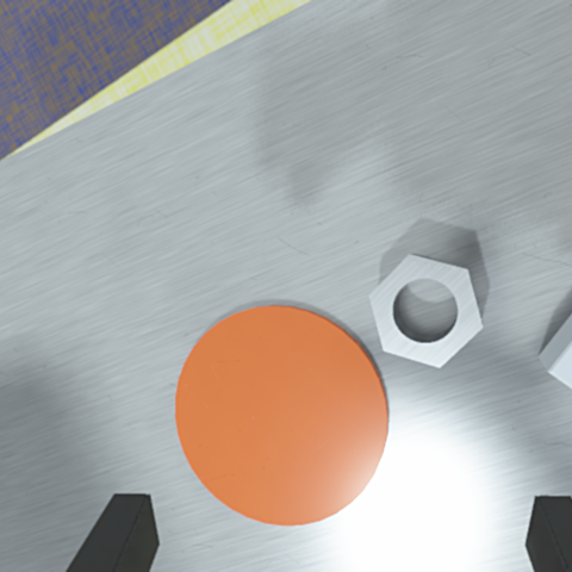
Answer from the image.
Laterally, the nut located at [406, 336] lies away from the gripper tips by 0.024 m right.
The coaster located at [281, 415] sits 0.117 m from the gripper's fingertips.
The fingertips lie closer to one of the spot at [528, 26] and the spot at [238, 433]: the spot at [238, 433].
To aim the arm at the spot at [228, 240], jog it 0.052 m left and 0.017 m up.
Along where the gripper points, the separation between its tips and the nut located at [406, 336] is 0.091 m.
